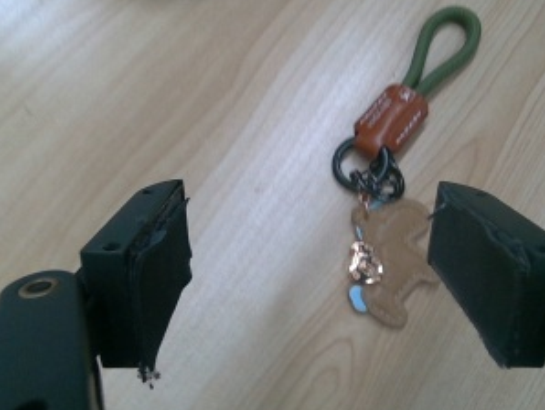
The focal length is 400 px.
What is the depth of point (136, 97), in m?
0.218
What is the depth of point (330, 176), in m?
0.198
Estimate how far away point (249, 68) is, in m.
0.219
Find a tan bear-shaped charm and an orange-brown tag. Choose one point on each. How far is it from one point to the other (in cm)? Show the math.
Tan bear-shaped charm: at (392, 227), depth ≈ 18.4 cm
Orange-brown tag: at (392, 119), depth ≈ 19.0 cm
Difference across the image ≈ 5.2 cm
Depth difference = 19.0 - 18.4 = 0.6 cm
Total distance = √(difference across the image² + depth difference²) = √(5.2² + 0.6²) = 5.2 cm
